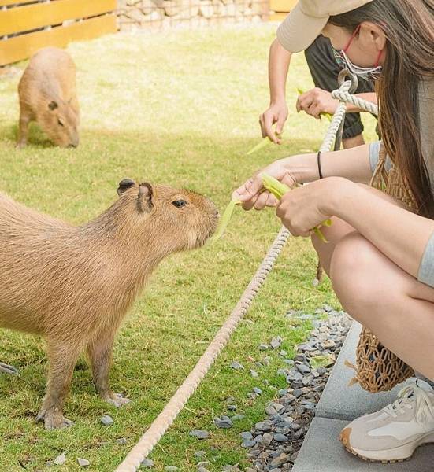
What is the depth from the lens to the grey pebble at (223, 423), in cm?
259.6
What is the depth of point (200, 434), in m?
2.53
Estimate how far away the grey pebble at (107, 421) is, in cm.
261.3
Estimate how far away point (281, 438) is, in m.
2.50
